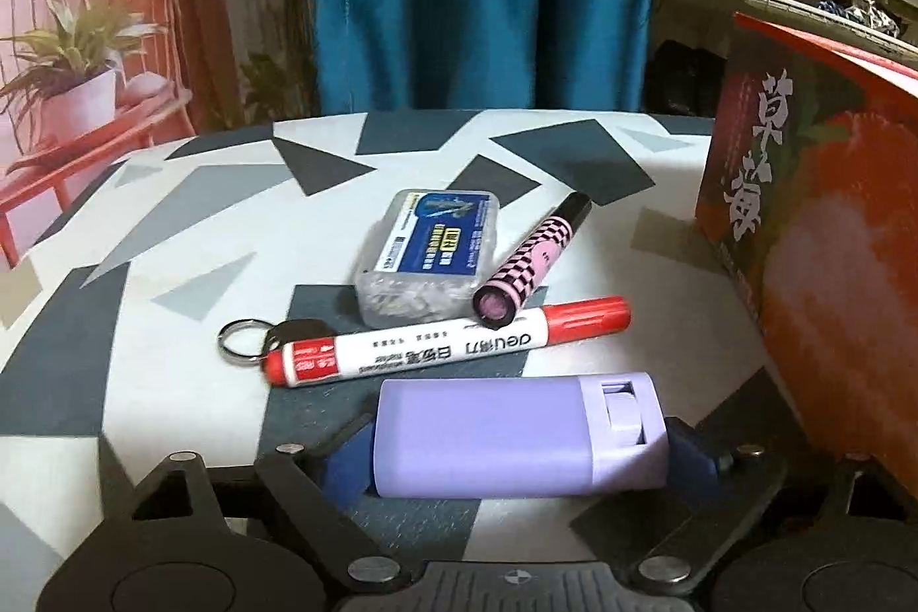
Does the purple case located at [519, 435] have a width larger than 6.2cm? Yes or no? no
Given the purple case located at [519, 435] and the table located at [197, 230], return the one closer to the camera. purple case
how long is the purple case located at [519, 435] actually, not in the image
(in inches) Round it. 3
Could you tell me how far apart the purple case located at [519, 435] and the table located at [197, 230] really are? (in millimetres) 247
